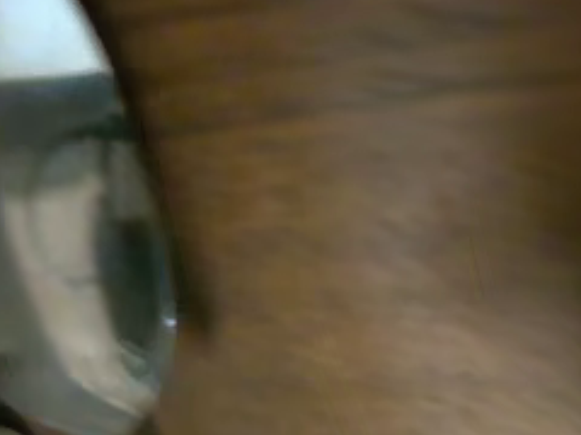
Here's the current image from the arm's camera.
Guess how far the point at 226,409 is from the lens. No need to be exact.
The point at 226,409 sits about 12 centimetres away.
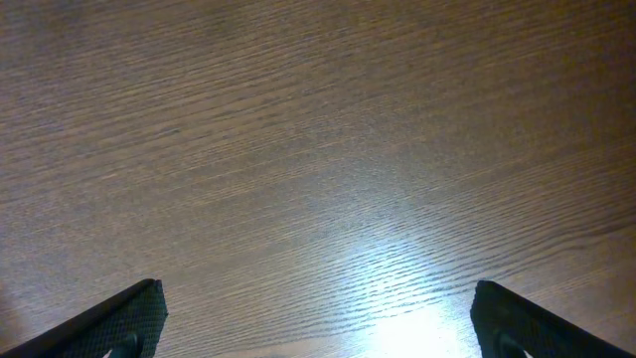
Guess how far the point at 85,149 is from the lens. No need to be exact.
The point at 85,149 sits about 19 centimetres away.
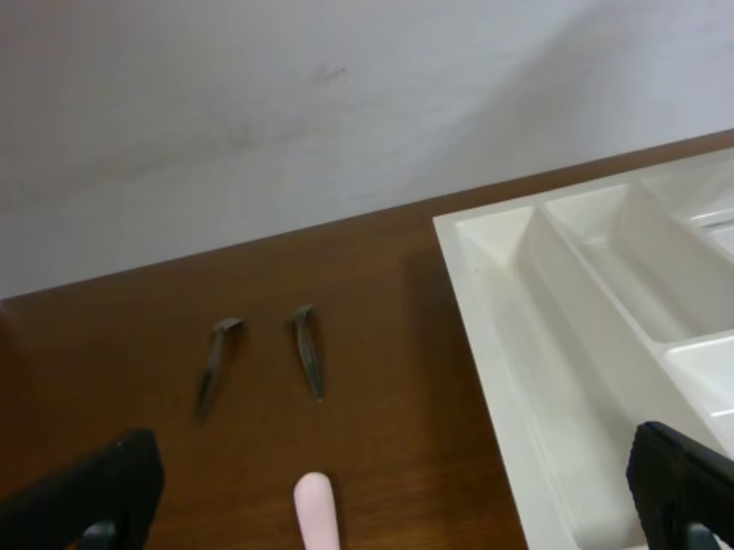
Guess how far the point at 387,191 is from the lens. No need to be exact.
The point at 387,191 sits about 62 centimetres away.
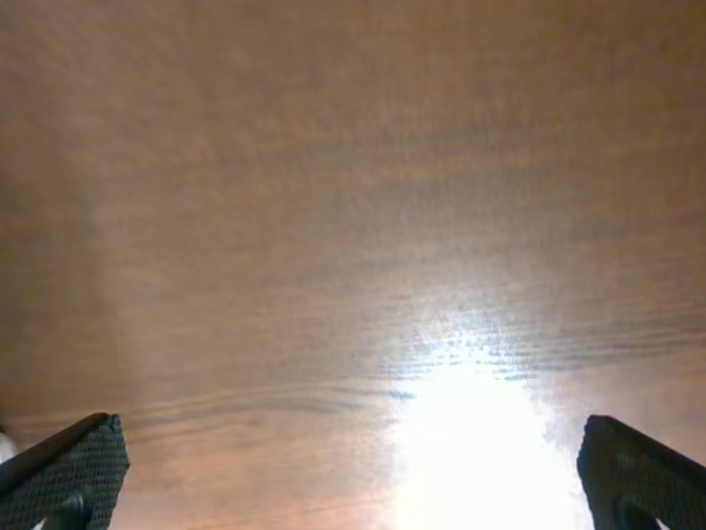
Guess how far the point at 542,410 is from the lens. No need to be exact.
The point at 542,410 sits about 31 centimetres away.
